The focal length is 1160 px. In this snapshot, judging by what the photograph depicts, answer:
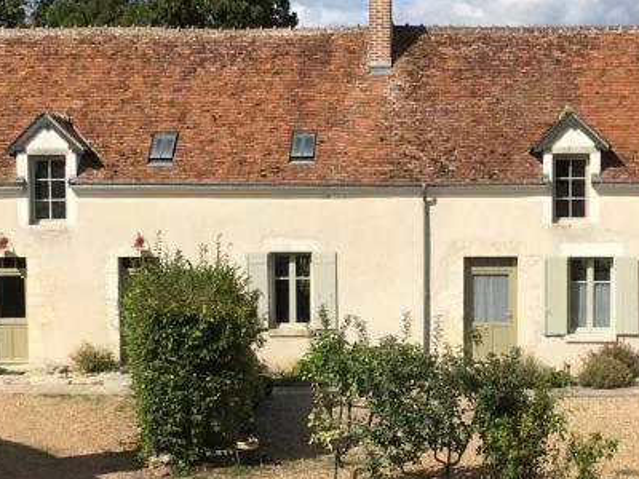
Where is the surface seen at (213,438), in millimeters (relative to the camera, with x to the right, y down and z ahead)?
(-1267, 2401, 14297)

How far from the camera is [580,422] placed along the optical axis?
16073 millimetres

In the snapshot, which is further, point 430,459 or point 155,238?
point 155,238

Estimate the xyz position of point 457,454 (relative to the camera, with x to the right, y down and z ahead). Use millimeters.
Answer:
(1530, 2370, 12800)

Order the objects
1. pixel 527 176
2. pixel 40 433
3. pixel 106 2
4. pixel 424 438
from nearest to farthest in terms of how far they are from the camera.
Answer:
1. pixel 424 438
2. pixel 40 433
3. pixel 527 176
4. pixel 106 2

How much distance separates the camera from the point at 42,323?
20220 millimetres

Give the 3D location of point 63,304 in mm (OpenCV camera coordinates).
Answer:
(-4297, 1083, 20113)

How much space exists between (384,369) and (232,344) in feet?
7.68

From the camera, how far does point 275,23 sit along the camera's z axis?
3102 centimetres

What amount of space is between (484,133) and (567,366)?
13.9 feet

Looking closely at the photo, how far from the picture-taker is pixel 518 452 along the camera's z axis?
1212 centimetres

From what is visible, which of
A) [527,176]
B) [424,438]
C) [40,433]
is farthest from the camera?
[527,176]

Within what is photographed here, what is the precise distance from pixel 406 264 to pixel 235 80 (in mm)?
4903

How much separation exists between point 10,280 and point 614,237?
1029 cm

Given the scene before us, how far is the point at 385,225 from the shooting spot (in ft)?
63.5

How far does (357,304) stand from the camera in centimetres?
1947

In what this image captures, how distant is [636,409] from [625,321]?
253cm

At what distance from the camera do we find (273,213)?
19583 mm

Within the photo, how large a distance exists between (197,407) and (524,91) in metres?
9.59

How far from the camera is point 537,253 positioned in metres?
19.2

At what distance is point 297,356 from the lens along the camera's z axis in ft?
64.2

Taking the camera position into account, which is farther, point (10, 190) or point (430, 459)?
point (10, 190)

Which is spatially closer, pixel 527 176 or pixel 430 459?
pixel 430 459
